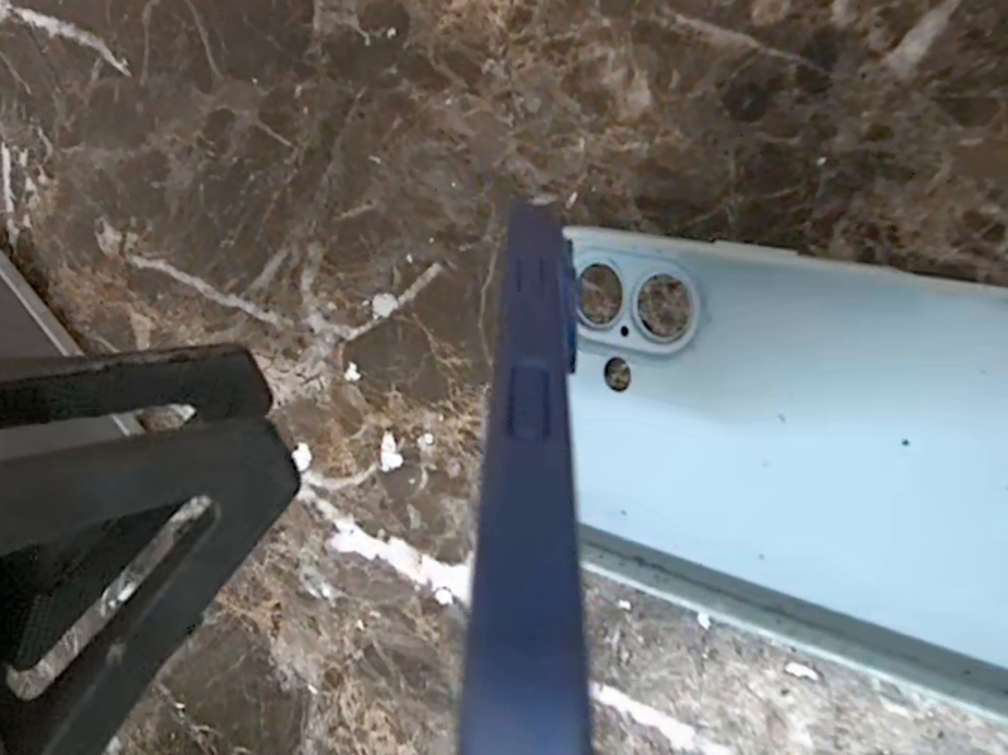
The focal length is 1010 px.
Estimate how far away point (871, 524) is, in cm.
20.5
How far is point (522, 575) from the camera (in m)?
0.091
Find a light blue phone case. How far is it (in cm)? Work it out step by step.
Position in the image: (950, 480)
Opposite edges: (881, 673), (939, 280)
Span in pixels = sqrt((939 - 881)^2 + (673 - 280)^2) = 397 px
Actual span ≈ 7.5 cm
Depth = focal length * actual span / span in pixels = 1010 * 7.5 / 397 = 19.1 cm
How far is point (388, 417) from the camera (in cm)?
28.5
